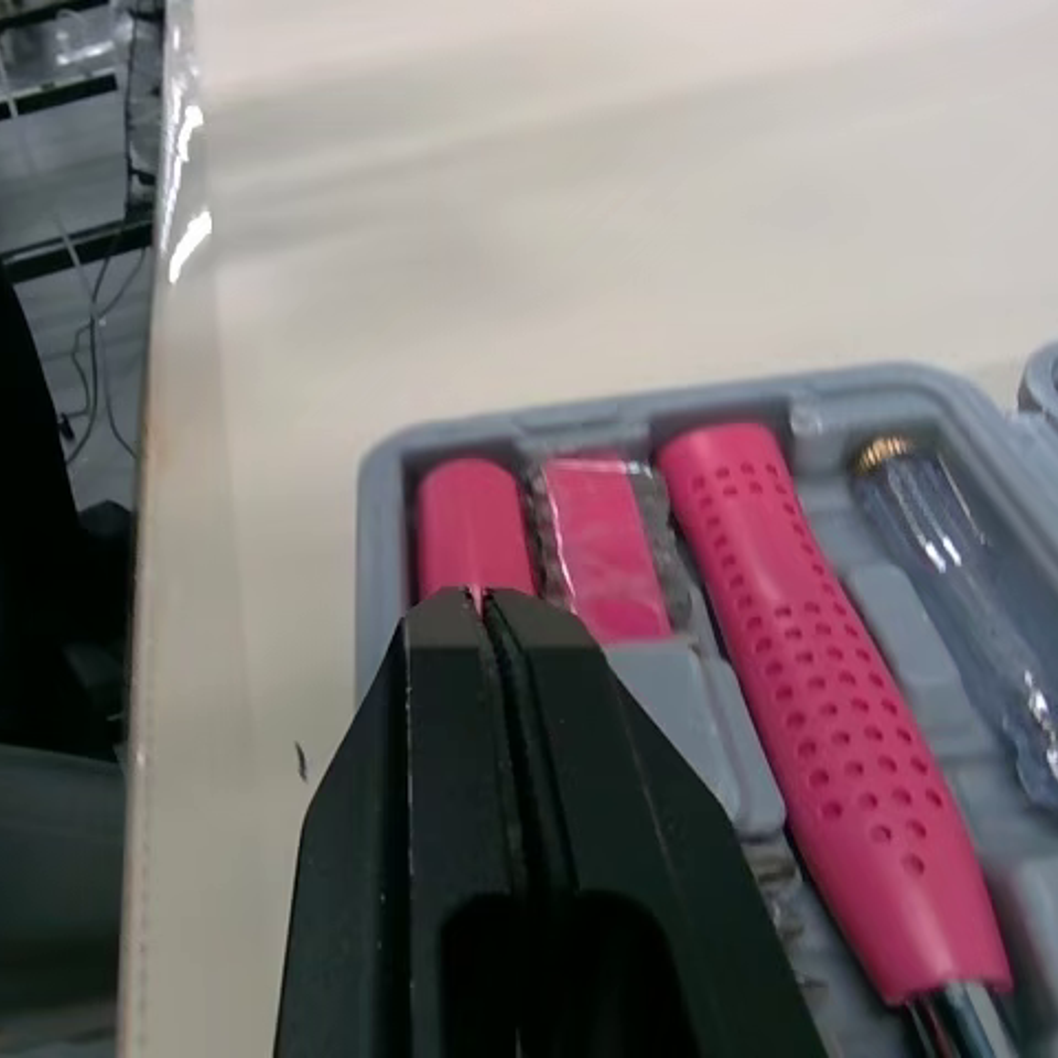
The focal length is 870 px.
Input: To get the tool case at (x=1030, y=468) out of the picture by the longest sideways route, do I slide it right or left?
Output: left
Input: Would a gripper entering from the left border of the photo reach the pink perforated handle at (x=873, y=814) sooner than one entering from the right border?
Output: no
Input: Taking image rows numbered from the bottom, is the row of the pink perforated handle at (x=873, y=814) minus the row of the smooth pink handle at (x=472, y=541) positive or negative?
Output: negative
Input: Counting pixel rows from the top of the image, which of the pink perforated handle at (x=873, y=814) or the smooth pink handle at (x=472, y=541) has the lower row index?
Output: the smooth pink handle
